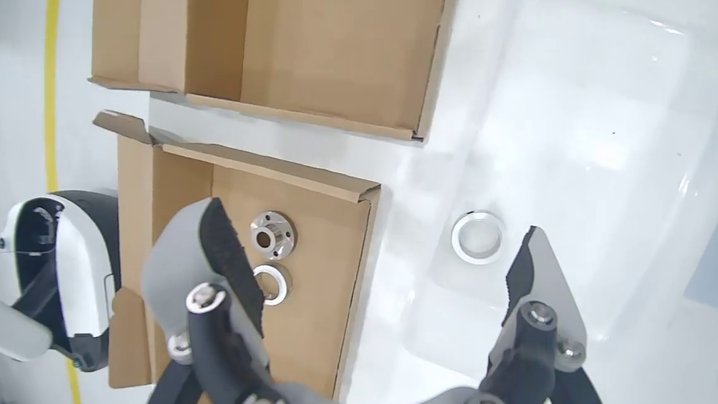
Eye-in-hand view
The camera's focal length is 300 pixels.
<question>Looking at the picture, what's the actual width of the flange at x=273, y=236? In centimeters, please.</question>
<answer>About 5.5 centimeters</answer>
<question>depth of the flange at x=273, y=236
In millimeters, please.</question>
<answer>About 320 millimeters</answer>
